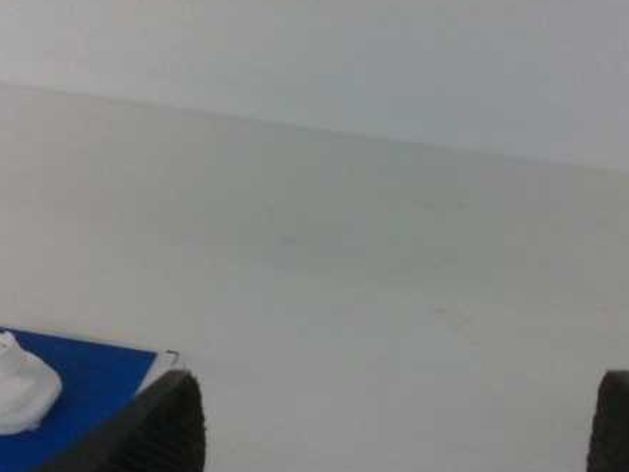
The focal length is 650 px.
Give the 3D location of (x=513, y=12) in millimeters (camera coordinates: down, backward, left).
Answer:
(-189, -545, -168)

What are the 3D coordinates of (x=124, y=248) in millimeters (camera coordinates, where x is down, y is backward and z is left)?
(10, -524, 149)

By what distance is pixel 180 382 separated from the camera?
0.357 ft

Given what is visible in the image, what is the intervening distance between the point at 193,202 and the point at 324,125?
0.163 meters

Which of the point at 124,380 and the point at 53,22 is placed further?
the point at 53,22

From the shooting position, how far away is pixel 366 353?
42.1 cm

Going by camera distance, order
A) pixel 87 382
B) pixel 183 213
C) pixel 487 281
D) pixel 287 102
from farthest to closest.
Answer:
1. pixel 287 102
2. pixel 183 213
3. pixel 487 281
4. pixel 87 382

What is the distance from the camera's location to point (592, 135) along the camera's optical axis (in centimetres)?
59.0

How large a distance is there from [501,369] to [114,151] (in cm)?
42.2

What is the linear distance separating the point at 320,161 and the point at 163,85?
0.608ft

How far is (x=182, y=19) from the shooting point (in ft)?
2.050

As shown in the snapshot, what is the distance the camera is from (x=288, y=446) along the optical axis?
0.367m

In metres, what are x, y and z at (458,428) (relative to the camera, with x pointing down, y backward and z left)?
(0.112, -0.373, -0.084)

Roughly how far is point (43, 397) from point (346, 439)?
0.168 meters

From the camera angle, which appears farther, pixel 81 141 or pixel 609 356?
pixel 81 141

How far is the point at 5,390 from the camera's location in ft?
1.175

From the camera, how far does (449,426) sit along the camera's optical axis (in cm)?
37.4

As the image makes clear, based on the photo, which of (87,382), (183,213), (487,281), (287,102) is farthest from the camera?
(287,102)

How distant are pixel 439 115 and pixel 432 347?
0.272 metres

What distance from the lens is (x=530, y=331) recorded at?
43.3 cm

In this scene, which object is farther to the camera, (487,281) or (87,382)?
(487,281)

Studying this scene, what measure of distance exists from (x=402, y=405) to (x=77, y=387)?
0.194 meters

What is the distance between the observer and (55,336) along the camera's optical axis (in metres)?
0.437
